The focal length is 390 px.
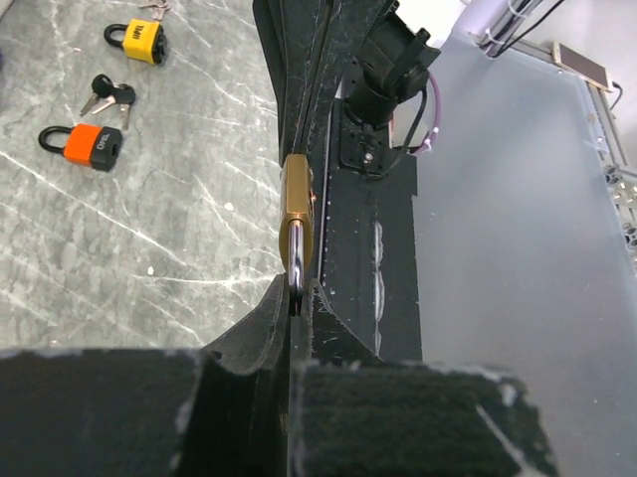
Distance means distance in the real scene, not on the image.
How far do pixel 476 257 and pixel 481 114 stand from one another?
270mm

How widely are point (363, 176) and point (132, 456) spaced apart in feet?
1.597

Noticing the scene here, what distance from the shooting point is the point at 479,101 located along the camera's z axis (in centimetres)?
64.6

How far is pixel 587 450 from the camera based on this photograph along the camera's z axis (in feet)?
1.435

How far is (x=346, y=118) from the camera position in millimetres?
522

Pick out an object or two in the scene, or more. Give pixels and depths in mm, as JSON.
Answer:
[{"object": "yellow padlock", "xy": [139, 40], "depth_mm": 454}, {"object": "orange padlock", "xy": [91, 145], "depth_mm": 386}]

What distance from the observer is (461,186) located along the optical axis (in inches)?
21.62

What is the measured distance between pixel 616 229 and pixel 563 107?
0.829ft

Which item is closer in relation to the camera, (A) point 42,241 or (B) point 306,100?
(B) point 306,100

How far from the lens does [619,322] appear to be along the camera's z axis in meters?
0.537

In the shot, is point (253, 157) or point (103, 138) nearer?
point (103, 138)

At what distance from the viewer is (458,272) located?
19.05 inches

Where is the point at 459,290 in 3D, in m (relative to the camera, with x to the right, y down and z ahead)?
(0.173, 0.061, 0.473)

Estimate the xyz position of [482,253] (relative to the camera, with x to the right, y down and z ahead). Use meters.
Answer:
(0.216, 0.017, 0.509)

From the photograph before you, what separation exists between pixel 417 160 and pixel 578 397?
1.173 ft

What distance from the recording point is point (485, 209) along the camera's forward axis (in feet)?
1.789

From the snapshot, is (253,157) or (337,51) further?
(253,157)

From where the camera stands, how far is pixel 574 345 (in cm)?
49.5
